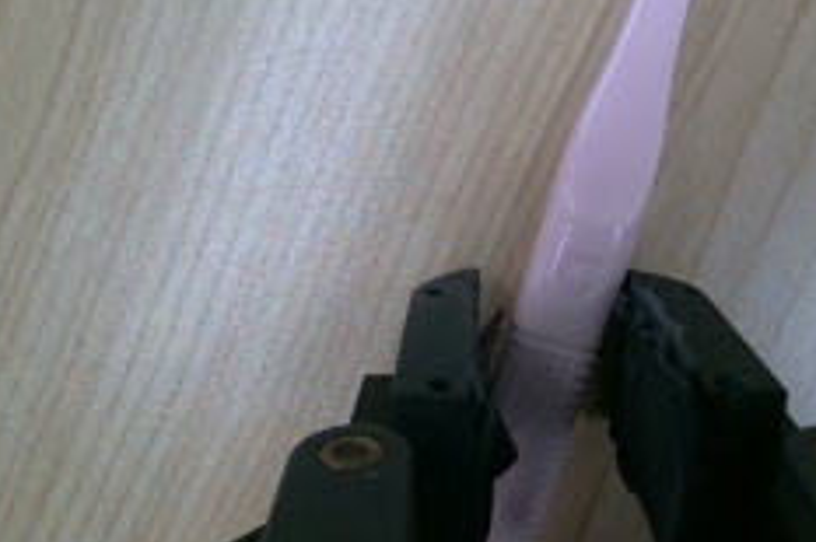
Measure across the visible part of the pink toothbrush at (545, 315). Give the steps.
True size ≈ 1.1 cm
Edge pixels: (512, 305), (599, 333)
Size in pixels = √((599 - 512)² + (333 - 305)²) = 91 px
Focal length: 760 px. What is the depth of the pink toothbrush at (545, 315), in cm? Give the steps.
Distance from the camera = focal length · true size / size in pixels = 760 · 1.1 / 91 = 9.2 cm
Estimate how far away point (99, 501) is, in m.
0.115
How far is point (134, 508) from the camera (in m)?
0.115
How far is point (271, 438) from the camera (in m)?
0.112
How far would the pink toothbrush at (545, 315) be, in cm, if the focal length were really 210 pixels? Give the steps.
Distance from the camera = focal length · true size / size in pixels = 210 · 1.1 / 91 = 2.5 cm
